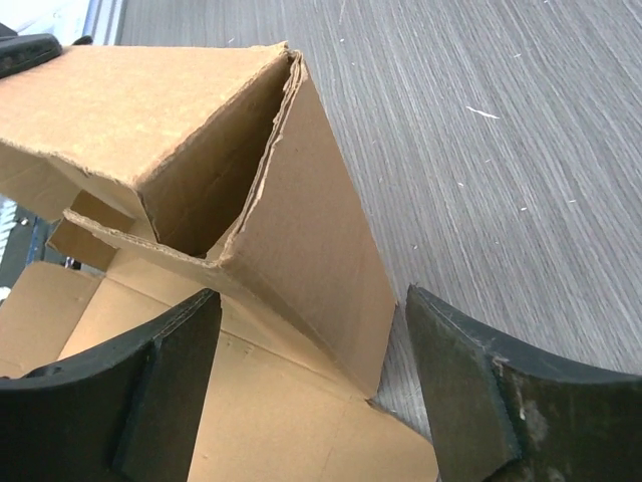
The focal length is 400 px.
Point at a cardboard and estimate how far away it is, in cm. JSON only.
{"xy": [206, 145], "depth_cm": 8.9}
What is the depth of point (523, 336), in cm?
21.6
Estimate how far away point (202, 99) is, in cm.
9.4
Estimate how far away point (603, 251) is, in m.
0.22
